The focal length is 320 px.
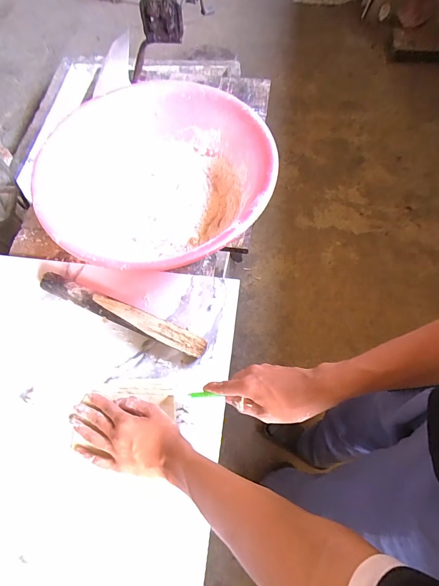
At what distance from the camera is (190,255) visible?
0.477 metres

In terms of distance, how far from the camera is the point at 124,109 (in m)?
0.643

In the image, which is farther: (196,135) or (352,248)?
(352,248)

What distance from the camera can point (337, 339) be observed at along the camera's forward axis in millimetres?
1416

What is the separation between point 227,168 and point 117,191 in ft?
0.760

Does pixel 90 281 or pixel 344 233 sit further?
pixel 344 233

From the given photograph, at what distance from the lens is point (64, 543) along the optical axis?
0.424 m

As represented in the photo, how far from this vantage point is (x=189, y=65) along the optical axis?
1887mm

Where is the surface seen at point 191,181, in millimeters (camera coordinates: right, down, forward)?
(-60, -239, 684)

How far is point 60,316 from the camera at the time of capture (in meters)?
0.552

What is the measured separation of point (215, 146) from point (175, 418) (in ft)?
1.763

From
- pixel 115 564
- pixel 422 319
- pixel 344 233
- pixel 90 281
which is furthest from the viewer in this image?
pixel 344 233

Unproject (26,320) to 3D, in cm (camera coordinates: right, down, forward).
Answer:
(-34.3, 4.8, 56.8)

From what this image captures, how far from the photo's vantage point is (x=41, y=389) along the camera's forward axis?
50.1 centimetres

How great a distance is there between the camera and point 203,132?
0.673 m

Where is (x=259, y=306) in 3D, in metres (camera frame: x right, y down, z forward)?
(0.184, 0.061, 1.477)

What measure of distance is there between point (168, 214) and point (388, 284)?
51.00 inches

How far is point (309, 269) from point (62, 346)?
1275 mm

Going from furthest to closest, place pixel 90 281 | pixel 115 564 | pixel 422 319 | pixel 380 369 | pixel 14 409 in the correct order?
pixel 422 319 > pixel 90 281 > pixel 14 409 > pixel 115 564 > pixel 380 369

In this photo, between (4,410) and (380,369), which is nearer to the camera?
(380,369)

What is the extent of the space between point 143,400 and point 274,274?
1180mm

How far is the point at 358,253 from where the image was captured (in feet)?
5.257

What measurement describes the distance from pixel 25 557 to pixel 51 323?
324 mm
